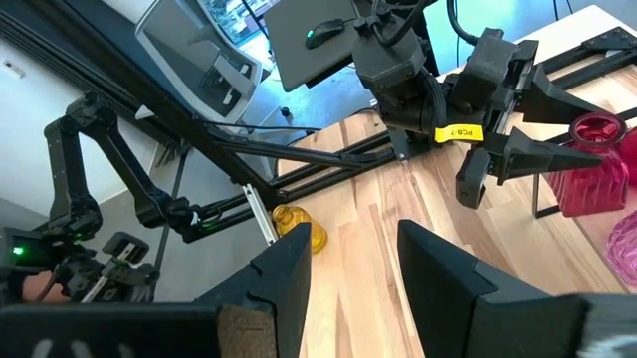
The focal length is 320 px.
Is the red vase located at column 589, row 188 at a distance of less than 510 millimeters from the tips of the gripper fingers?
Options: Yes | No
Yes
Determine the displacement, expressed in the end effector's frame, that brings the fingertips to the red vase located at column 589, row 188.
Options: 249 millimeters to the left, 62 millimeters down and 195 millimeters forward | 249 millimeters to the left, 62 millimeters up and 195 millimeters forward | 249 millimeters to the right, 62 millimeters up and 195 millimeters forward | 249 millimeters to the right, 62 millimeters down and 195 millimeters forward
249 millimeters to the right, 62 millimeters down and 195 millimeters forward
